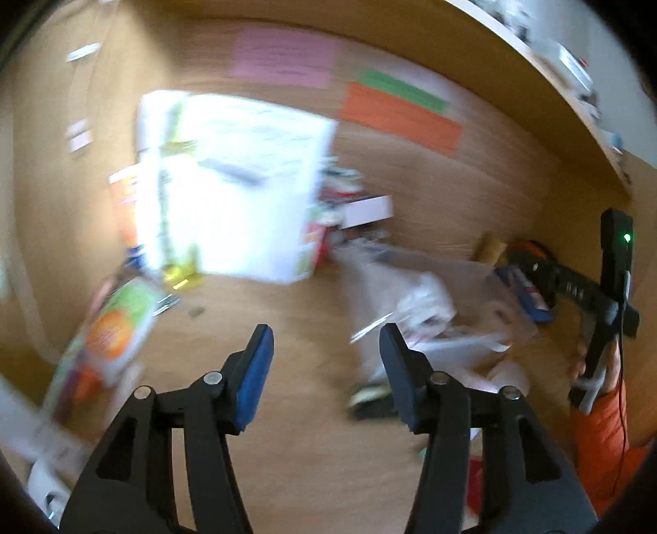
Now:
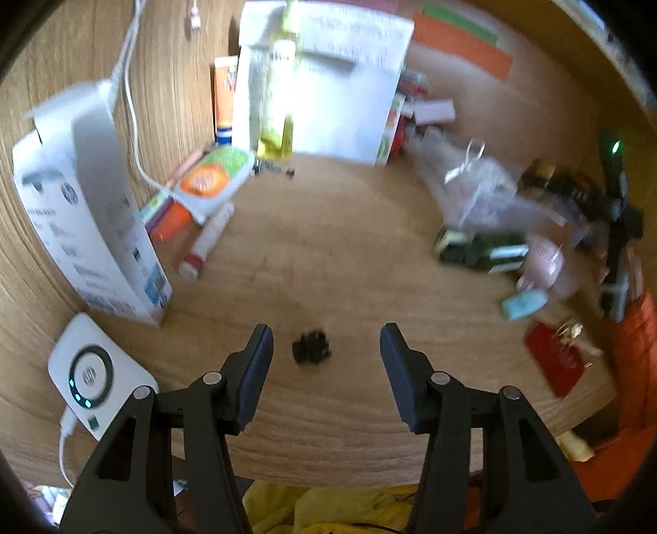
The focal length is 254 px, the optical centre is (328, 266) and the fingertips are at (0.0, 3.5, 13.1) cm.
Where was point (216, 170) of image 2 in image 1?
[120, 318]
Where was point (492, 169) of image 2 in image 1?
[423, 298]
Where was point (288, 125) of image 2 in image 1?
[193, 252]
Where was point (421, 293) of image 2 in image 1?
[326, 462]
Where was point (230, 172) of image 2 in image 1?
[135, 319]
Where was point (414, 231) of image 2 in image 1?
[327, 383]
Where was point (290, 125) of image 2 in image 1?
[197, 251]
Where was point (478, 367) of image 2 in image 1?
[383, 524]
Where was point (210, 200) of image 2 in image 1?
[116, 358]
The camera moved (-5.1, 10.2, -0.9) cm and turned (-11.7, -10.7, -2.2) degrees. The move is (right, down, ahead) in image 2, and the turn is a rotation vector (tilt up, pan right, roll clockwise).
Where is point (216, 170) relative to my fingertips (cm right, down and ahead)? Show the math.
Same point in image 1: (120, 318)
Lens distortion: too large to triangulate
Depth by eye ≈ 22.2 cm
Right of the camera ≈ -11.1 cm
Down from the camera ≈ -9.5 cm
From the fingertips = (right, down, depth) - fingertips = (-11.1, -9.5, 22.2) - (0.0, 3.5, 13.1) = (-11.1, -13.0, 9.1) cm
If I closed now, would that point be between the fingertips? no
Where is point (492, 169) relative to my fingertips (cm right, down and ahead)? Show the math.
Same point in image 1: (423, 298)
Lens distortion: too large to triangulate
Depth by eye ≈ 23.7 cm
Right of the camera ≈ 19.3 cm
Down from the camera ≈ -11.4 cm
From the fingertips = (right, down, depth) - fingertips = (19.3, -11.4, 23.7) - (0.0, 3.5, 13.1) = (19.3, -14.9, 10.6) cm
If I closed now, would that point be between the fingertips? no
